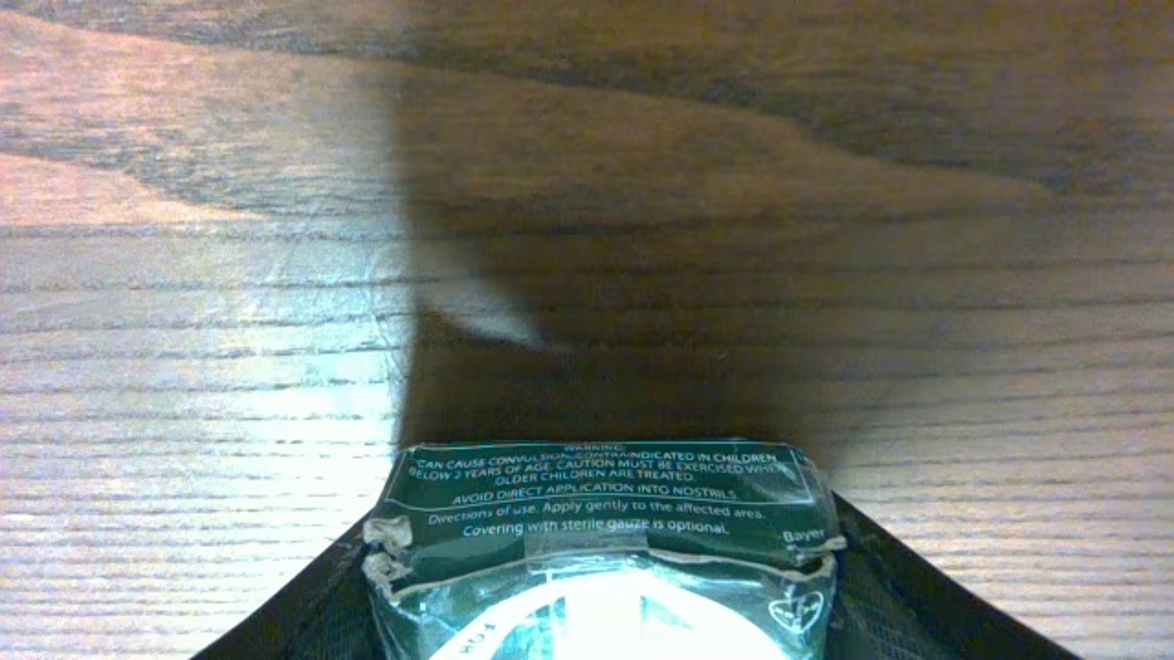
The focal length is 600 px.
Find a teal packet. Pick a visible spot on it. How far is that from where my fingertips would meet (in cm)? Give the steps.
Where the fingertips would meet: at (580, 546), depth ≈ 9.5 cm
Teal packet: at (560, 550), depth ≈ 7.0 cm
Ahead = object depth - fingertip depth = 7.0 - 9.5 = -2.5 cm
Right of the fingertips ≈ -0.2 cm
Down from the fingertips ≈ -0.8 cm
Total distance = √(ahead² + right² + down²) = √((-2.5)² + (-0.2)² + (-0.8)²) = 2.6 cm
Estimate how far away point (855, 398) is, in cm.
8.9
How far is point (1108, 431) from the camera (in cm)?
9.0
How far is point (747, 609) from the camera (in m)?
0.070
